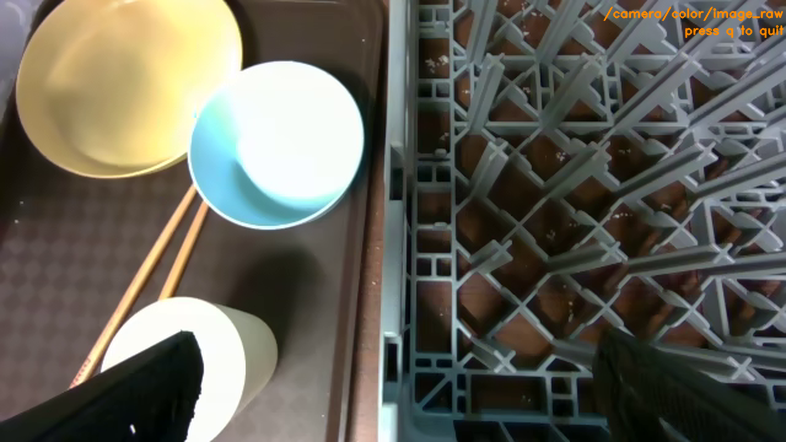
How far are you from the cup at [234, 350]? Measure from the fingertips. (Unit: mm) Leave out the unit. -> 135
